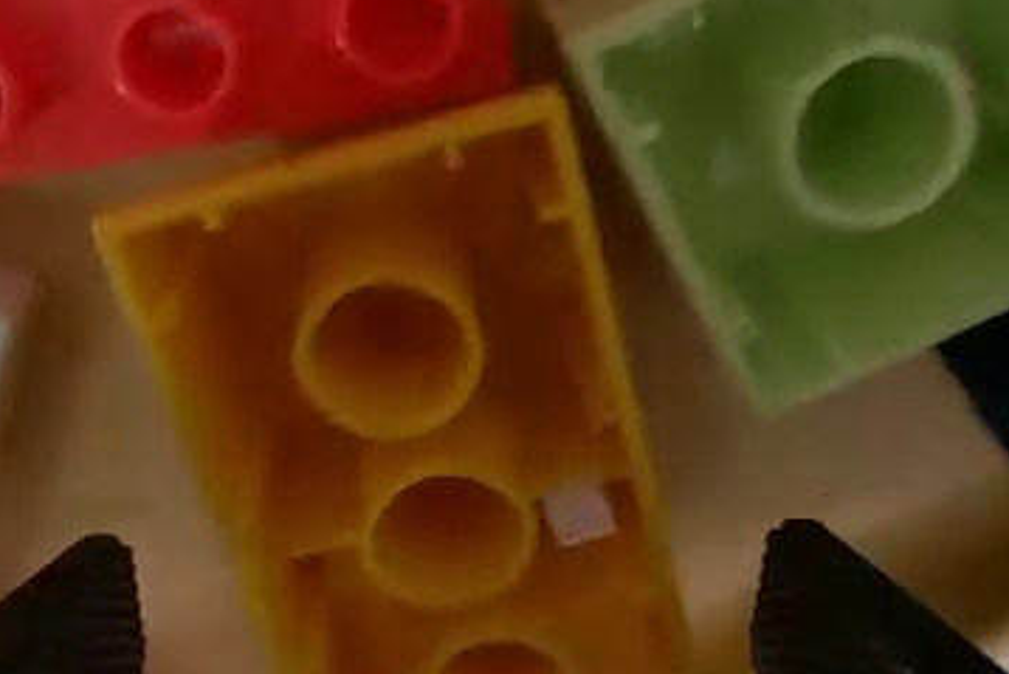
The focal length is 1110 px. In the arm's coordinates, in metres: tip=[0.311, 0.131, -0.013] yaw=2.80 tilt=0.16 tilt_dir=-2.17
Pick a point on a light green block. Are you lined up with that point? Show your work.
Light green block: pixel (880, 108)
Where the gripper would land: (452, 590)
Error right in the image ≈ 0.031 m
Error up in the image ≈ 0.044 m
Image right, in the arm's axes = (cos(yaw), sin(yaw)) = (cos(2.80), sin(2.80)) = (-0.942, 0.335)
Image up, in the arm's axes = (-sin(yaw), cos(yaw)) = (-0.335, -0.942)
Move = error right × image right + error up × image up = 0.031 × (-0.942, 0.335) + 0.044 × (-0.335, -0.942) = (-0.044, -0.031) m
New position = tip + move = (0.311, 0.131) + (-0.044, -0.031) = (0.267, 0.100) m
Distance to move = √((-0.044)² + (-0.031)²) = 0.054 m
Lined up (within 0.02 m)? 0.054 ≥ 0.02, so no
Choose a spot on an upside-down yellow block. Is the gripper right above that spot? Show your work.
Upside-down yellow block: pixel (483, 531)
Where the gripper would land: (452, 590)
Error right in the image ≈ 0.002 m
Error up in the image ≈ 0.009 m
Image right, in the arm's axes = (cos(yaw), sin(yaw)) = (cos(2.80), sin(2.80)) = (-0.942, 0.335)
Image up, in the arm's axes = (-sin(yaw), cos(yaw)) = (-0.335, -0.942)
Move = error right × image right + error up × image up = 0.002 × (-0.942, 0.335) + 0.009 × (-0.335, -0.942) = (-0.005, -0.008) m
New position = tip + move = (0.311, 0.131) + (-0.005, -0.008) = (0.306, 0.123) m
Distance to move = √((-0.005)² + (-0.008)²) = 0.009 m
Lined up (within 0.02 m)? 0.009 < 0.02, so yes
